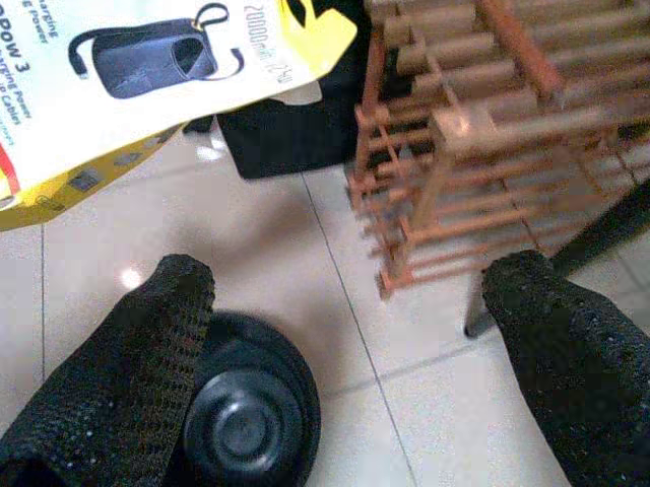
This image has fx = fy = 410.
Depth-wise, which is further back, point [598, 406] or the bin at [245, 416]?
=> the bin at [245, 416]
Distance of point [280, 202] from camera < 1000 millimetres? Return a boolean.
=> true
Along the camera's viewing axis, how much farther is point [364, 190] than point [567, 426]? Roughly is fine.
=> 685 millimetres
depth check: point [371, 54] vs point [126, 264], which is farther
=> point [126, 264]
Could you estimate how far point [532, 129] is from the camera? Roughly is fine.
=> 353 millimetres
